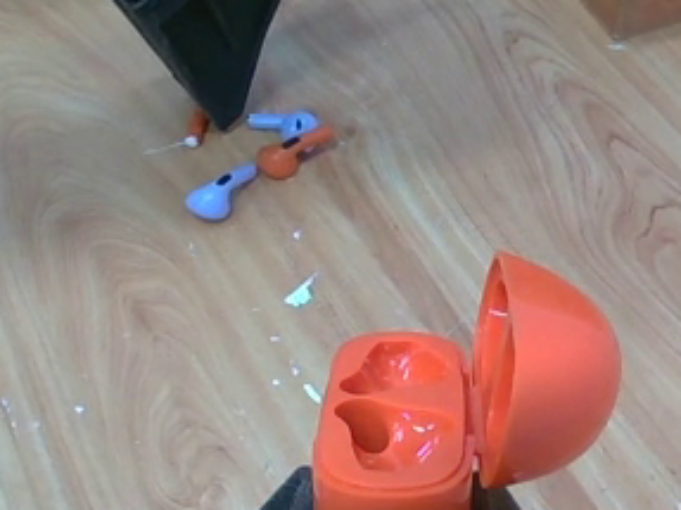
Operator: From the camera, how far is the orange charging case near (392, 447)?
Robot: ~0.119 m
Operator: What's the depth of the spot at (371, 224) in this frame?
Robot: ~0.363 m
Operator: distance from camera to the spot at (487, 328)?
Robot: ~0.132 m
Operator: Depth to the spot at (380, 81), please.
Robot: ~0.412 m
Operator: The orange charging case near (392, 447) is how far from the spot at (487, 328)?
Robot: ~0.024 m
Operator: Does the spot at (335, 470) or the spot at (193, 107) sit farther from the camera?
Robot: The spot at (193, 107)
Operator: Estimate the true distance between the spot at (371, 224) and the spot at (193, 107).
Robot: ~0.099 m
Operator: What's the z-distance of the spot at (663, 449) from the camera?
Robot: ~0.295 m
